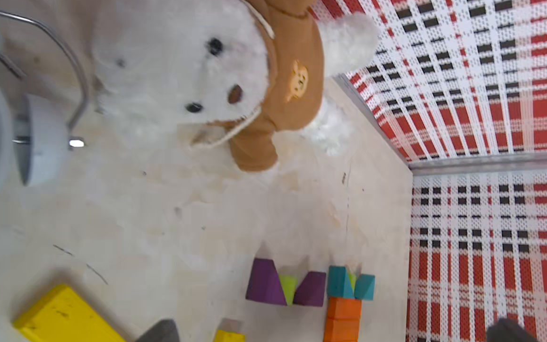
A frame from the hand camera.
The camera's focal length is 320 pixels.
<question>Now find how far the surface at (438, 260) is from the surface at (220, 19). Report lengths in cm. Number only.</question>
<answer>78.6</answer>
<question>Compute the depth of the surface at (220, 19) in camera coordinates. Report lengths in cm. Number only.</question>
<answer>23.6</answer>
<question>Could you check which is nearer to the camera, the surface at (438, 260) or the surface at (4, 239)?</question>
<answer>surface at (4, 239)</answer>
<question>In this picture, how far from the camera is the surface at (431, 231)? Report lengths in cm. Number only.</question>
<answer>81.2</answer>
